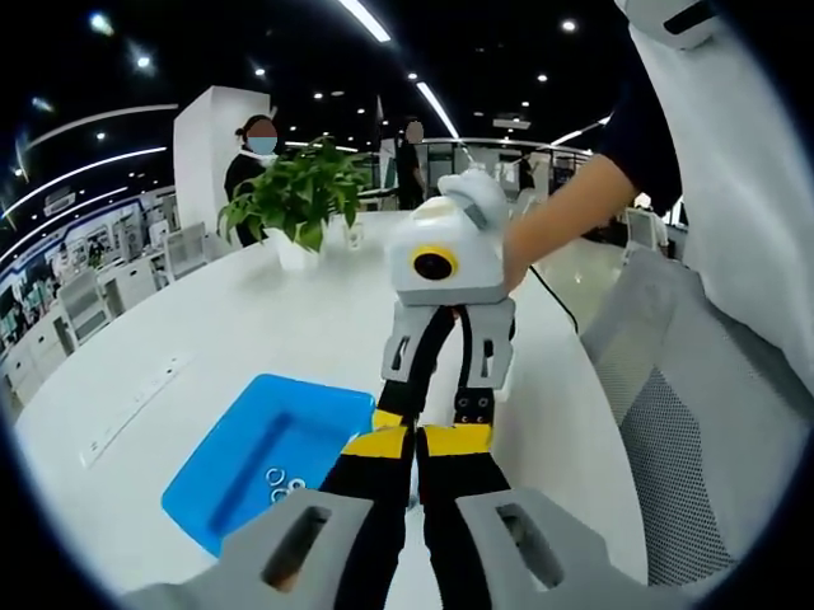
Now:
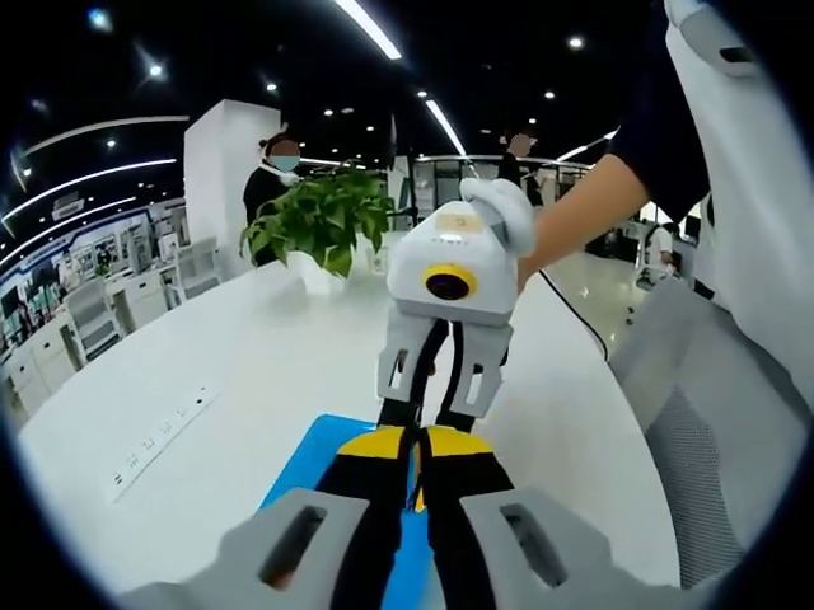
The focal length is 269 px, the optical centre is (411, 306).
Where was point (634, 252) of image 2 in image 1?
[624, 236]
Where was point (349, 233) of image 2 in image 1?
[319, 208]
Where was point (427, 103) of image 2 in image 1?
[419, 85]
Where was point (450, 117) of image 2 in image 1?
[442, 99]
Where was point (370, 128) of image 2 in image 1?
[361, 111]
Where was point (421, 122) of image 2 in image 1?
[413, 105]
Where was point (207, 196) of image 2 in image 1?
[197, 182]
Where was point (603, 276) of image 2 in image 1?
[596, 261]
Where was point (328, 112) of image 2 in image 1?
[318, 95]
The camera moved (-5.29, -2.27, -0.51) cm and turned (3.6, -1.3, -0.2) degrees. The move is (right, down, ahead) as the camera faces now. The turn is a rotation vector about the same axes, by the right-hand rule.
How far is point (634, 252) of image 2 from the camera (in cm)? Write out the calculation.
In image 1: (624, 236)
Lens distortion: too large to triangulate
Estimated depth ≈ 390.6 cm
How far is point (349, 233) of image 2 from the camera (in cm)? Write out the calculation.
In image 1: (319, 208)
Lens distortion: too large to triangulate
Estimated depth ≈ 59.3 cm
